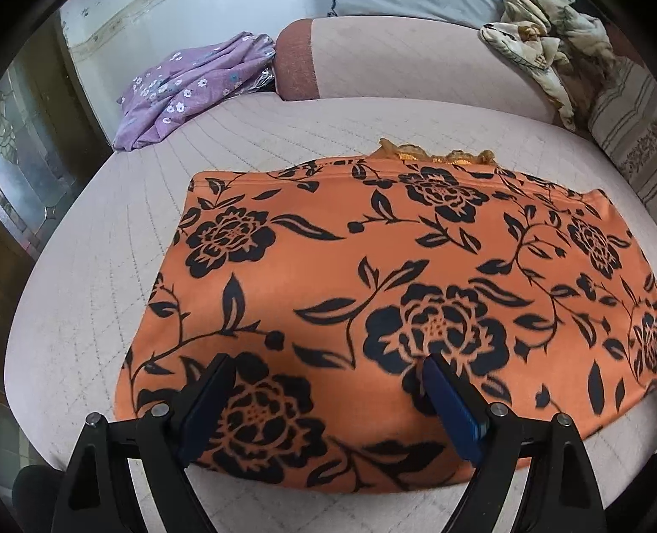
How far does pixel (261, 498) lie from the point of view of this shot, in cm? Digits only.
9.7
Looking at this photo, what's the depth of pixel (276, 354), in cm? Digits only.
13.0
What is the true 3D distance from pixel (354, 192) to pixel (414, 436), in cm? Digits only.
17.4
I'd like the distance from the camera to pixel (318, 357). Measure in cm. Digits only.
12.6
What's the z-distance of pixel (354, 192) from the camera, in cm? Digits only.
20.3
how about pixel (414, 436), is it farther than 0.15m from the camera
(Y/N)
N.
